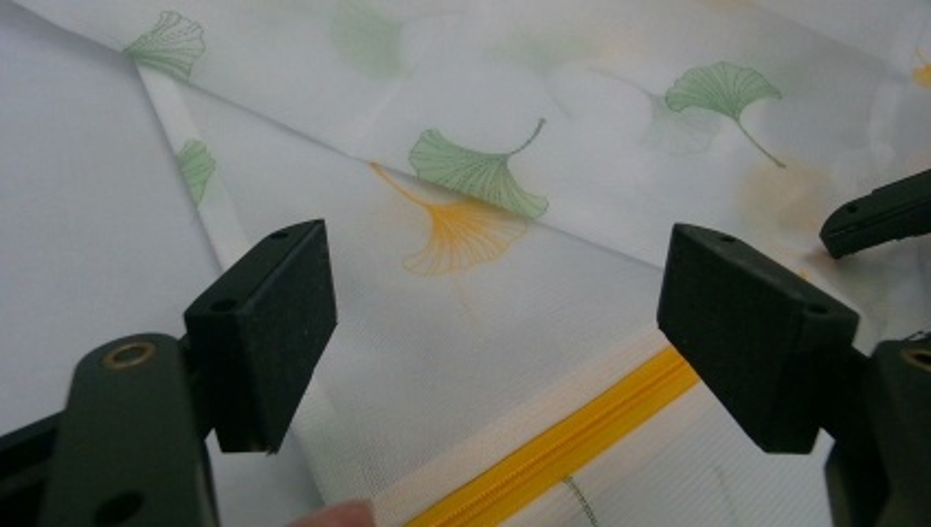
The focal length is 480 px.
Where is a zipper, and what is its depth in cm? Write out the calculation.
Location: (571, 438)
Opposite edges: (541, 436), (567, 476)
Apparent size = √((567 − 541)² + (476 − 436)²) = 48 px
Actual size ≈ 1.2 cm
Distance from the camera = focal length × actual size / apparent size = 480 × 1.2 / 48 = 12.0 cm
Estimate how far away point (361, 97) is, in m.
0.19
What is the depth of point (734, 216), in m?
0.17
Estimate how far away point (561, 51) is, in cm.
21.0
